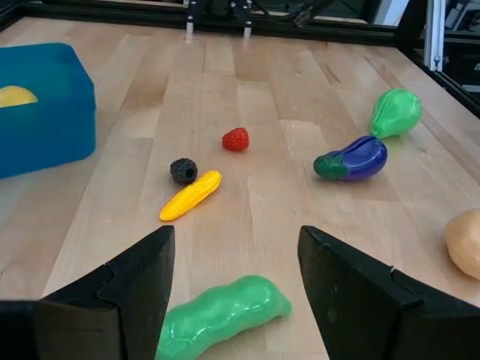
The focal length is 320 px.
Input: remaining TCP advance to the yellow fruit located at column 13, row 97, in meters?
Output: 0.212
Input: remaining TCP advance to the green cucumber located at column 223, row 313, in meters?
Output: 0.044
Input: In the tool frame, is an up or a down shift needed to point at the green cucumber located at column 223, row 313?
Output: down
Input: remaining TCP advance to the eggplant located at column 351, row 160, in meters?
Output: 0.183
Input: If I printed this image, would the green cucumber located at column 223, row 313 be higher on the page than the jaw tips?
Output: No
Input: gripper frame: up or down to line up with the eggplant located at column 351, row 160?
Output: down
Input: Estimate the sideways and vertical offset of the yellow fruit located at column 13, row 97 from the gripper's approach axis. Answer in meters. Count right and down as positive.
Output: -0.193, -0.028
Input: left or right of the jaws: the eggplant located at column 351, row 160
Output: right
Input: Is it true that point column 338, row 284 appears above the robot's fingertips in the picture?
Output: No
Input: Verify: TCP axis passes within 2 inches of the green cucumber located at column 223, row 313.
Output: No
